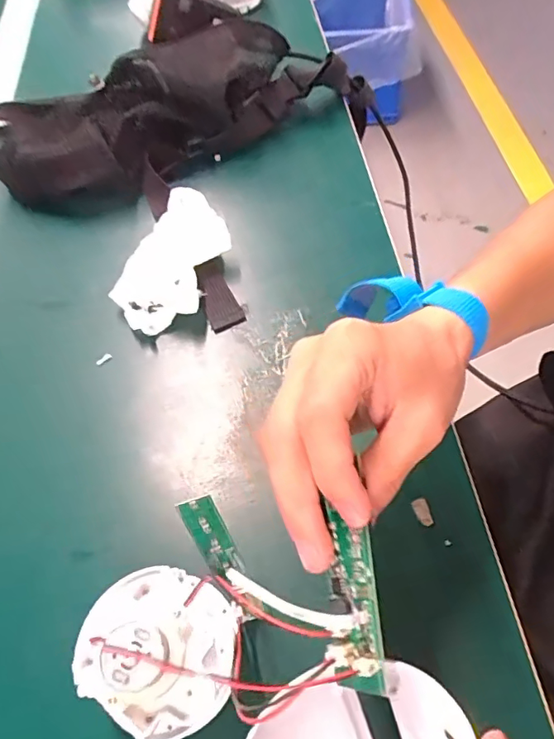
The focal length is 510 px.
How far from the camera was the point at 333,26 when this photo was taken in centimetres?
144.3

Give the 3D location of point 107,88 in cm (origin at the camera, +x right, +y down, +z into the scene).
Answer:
(-13.7, -22.8, 40.9)

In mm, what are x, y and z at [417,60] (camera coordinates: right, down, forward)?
(423, -926, 1514)

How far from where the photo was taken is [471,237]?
148.0 centimetres

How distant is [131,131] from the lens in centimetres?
41.8

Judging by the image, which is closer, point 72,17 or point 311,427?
point 311,427

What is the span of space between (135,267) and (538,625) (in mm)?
356

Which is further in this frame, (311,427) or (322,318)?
(322,318)

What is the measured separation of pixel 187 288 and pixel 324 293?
0.337 ft

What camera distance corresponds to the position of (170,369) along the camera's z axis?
350mm

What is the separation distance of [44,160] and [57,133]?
0.087 ft

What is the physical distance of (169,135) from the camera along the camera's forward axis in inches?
17.16

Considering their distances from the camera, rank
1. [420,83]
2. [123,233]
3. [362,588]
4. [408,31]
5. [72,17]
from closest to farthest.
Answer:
[362,588] < [123,233] < [72,17] < [408,31] < [420,83]

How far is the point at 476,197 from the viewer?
81.82 inches

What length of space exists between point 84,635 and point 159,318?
0.691ft

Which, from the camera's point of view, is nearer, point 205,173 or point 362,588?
point 362,588

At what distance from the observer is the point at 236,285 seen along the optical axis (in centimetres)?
39.3

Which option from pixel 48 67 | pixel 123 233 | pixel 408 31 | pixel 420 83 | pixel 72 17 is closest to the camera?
pixel 123 233

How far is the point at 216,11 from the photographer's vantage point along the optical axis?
46.0 cm

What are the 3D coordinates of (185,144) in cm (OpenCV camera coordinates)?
(-8.2, -20.1, 45.1)

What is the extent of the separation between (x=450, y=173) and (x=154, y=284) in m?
1.90

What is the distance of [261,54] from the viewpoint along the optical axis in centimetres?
48.5

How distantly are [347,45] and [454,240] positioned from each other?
0.64 metres
